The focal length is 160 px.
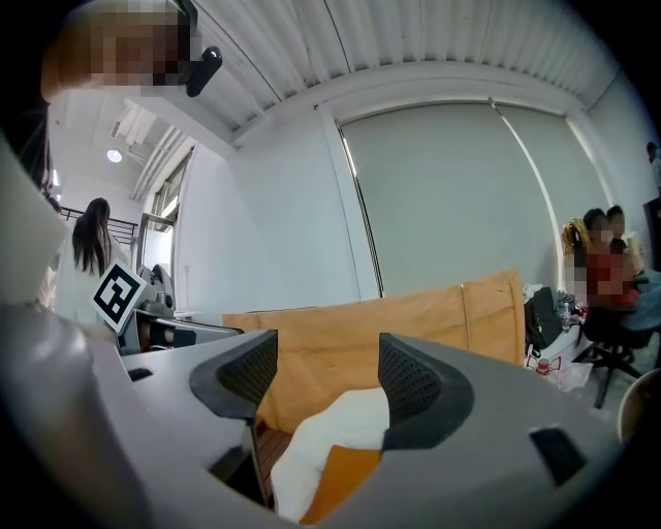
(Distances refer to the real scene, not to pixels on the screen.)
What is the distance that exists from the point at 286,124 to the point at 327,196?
0.953m

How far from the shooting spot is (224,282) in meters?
1.161

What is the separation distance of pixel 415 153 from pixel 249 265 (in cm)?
149.3

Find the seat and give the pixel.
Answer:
(332, 424)

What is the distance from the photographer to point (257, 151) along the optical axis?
1.202m

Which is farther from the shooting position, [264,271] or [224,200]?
[224,200]

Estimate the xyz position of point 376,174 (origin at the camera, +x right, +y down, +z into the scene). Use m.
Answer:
(0.338, -0.620, 1.010)

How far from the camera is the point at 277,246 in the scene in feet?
3.356

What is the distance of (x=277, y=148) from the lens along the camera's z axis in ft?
3.701

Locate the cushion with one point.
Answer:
(336,474)

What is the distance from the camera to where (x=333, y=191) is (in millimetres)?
940

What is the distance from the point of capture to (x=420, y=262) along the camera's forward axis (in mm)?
877

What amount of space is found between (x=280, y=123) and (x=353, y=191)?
108.8 cm

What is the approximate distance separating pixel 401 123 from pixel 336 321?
1579 millimetres

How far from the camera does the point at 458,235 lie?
81.9 centimetres

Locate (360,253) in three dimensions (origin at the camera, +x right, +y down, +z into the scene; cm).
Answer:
(17.3, -3.7, 84.1)

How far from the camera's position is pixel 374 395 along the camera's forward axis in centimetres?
60.1

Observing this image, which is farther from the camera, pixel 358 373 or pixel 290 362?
pixel 290 362

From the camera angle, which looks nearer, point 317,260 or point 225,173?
point 317,260
